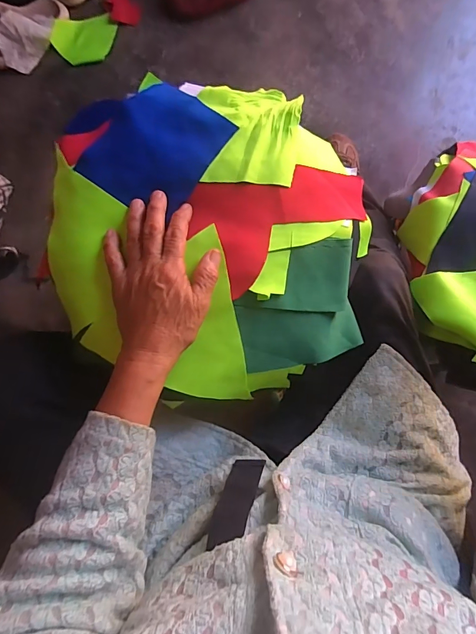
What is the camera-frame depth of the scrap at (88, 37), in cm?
89.2
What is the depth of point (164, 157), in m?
0.395
